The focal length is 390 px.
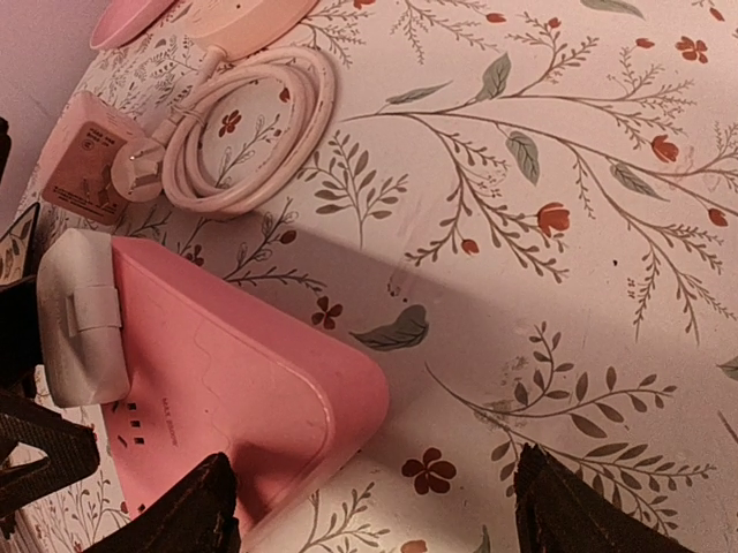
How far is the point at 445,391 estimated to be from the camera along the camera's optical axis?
0.400ft

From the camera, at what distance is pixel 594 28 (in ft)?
0.425

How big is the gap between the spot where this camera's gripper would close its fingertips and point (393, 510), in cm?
3.8

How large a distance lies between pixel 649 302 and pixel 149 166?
23.6 cm

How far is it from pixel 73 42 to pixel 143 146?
0.451m

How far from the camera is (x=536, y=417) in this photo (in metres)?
0.108

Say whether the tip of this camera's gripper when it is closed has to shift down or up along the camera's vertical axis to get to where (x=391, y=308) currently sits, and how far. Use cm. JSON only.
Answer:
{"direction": "up", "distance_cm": 4.0}

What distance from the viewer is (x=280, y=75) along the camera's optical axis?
0.576 ft

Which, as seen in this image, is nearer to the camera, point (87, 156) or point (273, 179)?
point (273, 179)

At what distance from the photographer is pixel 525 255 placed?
0.122 metres

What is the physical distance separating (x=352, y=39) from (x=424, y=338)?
0.510 feet

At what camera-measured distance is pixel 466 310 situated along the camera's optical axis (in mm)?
126

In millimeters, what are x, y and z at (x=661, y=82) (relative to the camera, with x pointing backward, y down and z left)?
(-113, -76, -116)

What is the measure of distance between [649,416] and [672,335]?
2.6cm

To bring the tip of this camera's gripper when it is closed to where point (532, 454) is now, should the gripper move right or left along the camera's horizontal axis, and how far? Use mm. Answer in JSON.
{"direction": "right", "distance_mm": 40}

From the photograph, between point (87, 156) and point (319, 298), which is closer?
point (319, 298)

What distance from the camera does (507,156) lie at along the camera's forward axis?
0.436 feet

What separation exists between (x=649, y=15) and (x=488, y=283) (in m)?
0.150

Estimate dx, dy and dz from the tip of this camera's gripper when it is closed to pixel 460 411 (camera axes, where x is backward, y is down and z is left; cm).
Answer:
(-2.5, -0.8, -2.8)

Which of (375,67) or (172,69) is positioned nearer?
(375,67)

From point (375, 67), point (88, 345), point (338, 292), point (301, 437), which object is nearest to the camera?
point (301, 437)

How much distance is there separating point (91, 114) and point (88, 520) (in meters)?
0.258

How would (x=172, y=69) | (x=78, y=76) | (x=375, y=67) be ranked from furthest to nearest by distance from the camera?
(x=78, y=76) > (x=172, y=69) > (x=375, y=67)

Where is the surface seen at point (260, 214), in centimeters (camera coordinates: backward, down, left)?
(-17.2, -2.7, 5.0)

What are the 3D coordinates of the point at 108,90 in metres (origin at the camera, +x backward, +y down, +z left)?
(-0.310, -0.188, 0.267)

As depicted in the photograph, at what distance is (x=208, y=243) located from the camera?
181 millimetres

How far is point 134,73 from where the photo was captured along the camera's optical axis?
0.291 metres
